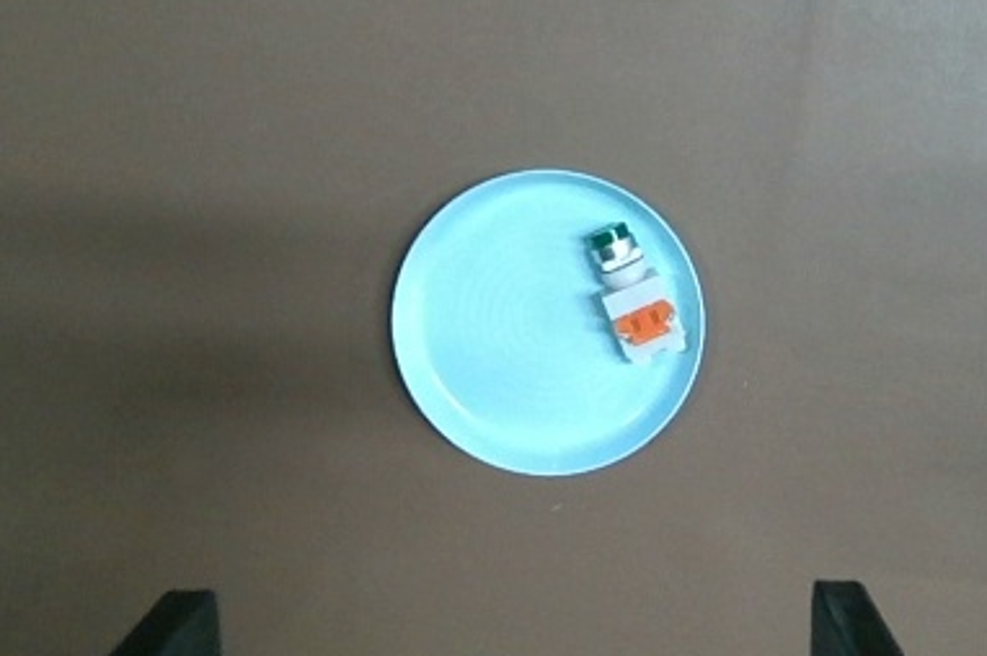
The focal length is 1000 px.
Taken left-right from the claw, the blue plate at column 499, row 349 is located 42 millimeters to the left.
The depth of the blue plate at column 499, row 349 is 604 millimeters.
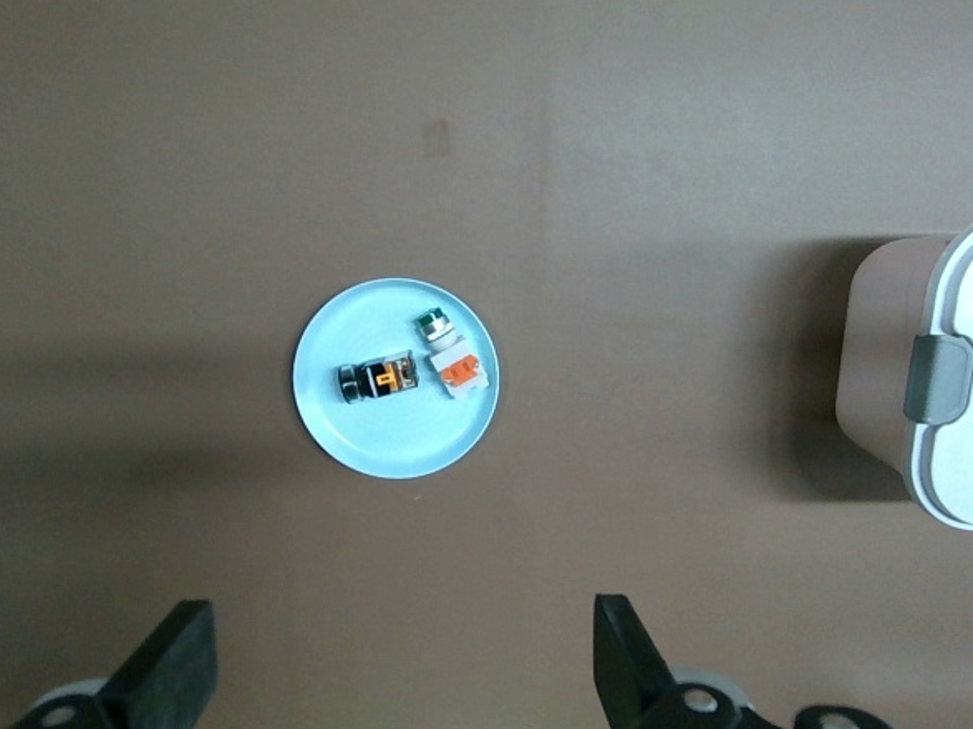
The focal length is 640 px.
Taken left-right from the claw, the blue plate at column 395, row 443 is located 40 millimeters to the left.
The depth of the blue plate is 600 millimeters.
